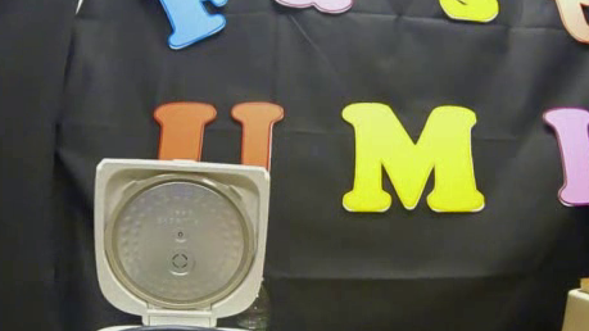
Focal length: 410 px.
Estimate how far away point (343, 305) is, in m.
0.857
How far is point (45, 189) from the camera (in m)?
0.860
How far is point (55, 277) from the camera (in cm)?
85.9
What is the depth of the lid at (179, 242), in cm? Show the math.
True size ≈ 22.1 cm
Edge pixels: (95, 240), (263, 245)
Size in the image = √((263 − 95)² + (245 − 240)²) = 168 px
Distance = focal length × true size / size in the image = 410 × 22.1 / 168 = 53.9 cm
